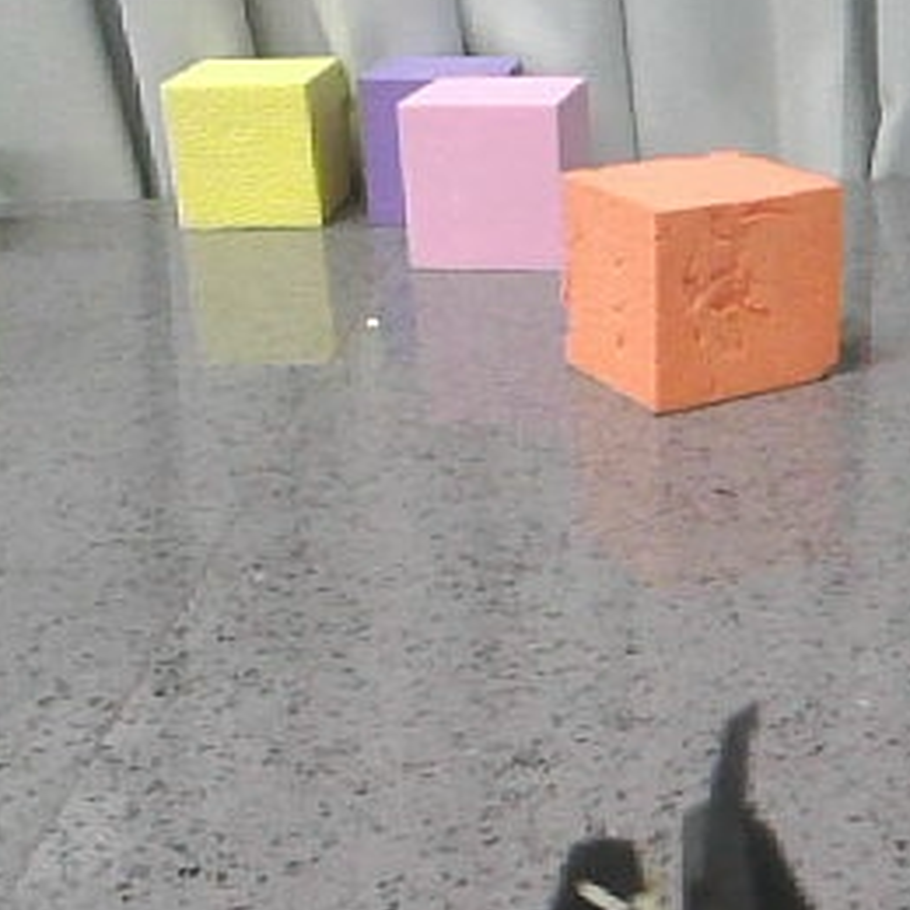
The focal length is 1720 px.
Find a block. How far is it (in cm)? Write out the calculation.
Position in the image: (705, 260)
Opposite edges: (568, 283), (841, 283)
Size in pixels = 841 - 568 = 273 px
True size ~ 8.2 cm
Depth = focal length * true size / size in pixels = 1720 * 8.2 / 273 = 51.7 cm
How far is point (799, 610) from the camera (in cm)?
37.9
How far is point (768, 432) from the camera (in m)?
0.48
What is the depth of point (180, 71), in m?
0.75
